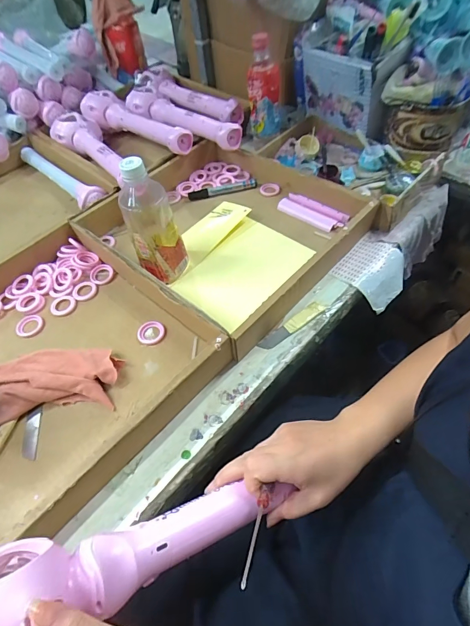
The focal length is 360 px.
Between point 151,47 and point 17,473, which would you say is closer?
point 17,473

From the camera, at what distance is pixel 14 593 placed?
0.741 ft

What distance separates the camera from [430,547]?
0.248 m

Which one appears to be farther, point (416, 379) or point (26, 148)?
point (26, 148)

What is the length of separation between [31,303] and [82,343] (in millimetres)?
116

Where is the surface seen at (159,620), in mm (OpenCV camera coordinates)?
(-84, 345, 405)

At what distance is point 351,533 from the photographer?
367 millimetres

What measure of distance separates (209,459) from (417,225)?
19.95 inches

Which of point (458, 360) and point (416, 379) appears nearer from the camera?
point (458, 360)

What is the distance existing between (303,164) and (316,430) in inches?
22.34

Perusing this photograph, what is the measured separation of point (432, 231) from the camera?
0.689 metres

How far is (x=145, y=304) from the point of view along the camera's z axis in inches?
21.53

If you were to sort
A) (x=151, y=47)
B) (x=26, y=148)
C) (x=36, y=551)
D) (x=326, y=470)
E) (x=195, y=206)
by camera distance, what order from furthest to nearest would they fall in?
(x=151, y=47) > (x=26, y=148) > (x=195, y=206) > (x=326, y=470) > (x=36, y=551)

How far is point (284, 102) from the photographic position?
77.3 cm

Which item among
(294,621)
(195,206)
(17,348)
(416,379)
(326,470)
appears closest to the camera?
(326,470)

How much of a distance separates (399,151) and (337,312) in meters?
0.392

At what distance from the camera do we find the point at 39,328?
53.2 cm

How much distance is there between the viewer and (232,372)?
473 mm

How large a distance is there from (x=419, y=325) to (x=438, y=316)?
0.053 m

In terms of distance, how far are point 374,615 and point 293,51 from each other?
907 mm

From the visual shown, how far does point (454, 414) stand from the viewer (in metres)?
0.270

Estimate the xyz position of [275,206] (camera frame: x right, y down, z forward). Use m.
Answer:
(0.075, -0.199, 0.675)

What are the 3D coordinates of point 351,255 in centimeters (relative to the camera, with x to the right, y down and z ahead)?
(18.9, -9.3, 58.5)
